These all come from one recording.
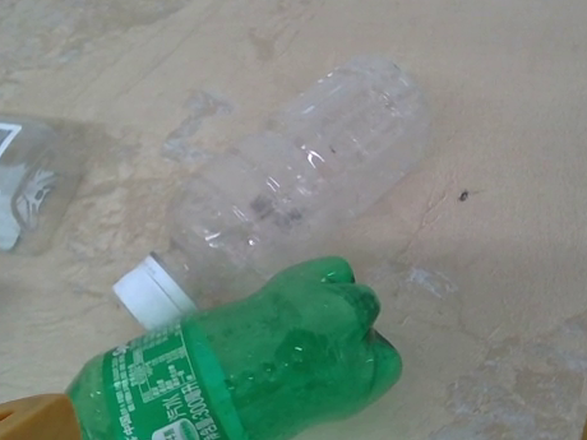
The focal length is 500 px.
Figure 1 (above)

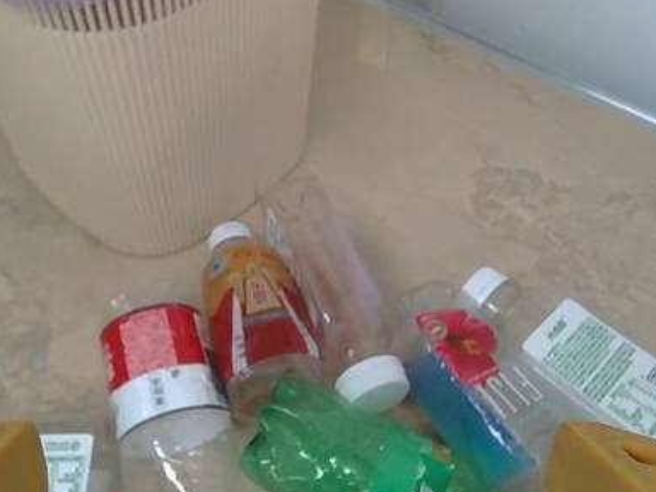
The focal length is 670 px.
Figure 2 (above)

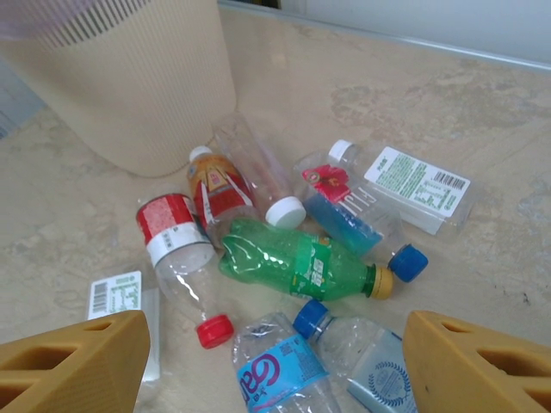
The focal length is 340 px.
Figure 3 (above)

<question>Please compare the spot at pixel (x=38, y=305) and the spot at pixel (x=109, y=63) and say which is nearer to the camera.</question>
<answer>The spot at pixel (x=109, y=63), it seems.</answer>
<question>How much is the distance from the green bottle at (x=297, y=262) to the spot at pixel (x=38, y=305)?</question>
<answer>That's roughly 0.304 meters.</answer>
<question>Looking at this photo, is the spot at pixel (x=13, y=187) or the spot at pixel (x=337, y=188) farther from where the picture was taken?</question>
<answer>The spot at pixel (x=13, y=187) is the more distant one.</answer>
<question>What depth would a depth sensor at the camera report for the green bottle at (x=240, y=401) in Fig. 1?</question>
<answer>About 0.166 meters from the camera.</answer>
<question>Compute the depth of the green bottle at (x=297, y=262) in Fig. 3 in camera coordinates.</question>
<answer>It's 0.301 meters away.</answer>
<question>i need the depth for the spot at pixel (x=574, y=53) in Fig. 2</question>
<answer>The camera is 0.714 meters from the spot at pixel (x=574, y=53) in Fig. 2.</answer>
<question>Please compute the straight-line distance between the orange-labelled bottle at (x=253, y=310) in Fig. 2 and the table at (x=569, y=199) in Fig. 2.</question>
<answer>I get 0.290 meters.</answer>
